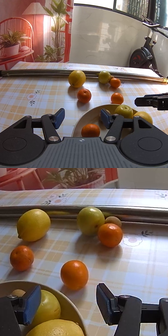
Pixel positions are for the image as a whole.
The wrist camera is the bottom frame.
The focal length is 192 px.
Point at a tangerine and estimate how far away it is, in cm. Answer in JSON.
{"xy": [74, 274], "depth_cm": 23.3}
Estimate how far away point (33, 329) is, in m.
0.162
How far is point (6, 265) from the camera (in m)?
0.316
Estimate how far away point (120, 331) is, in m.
0.064
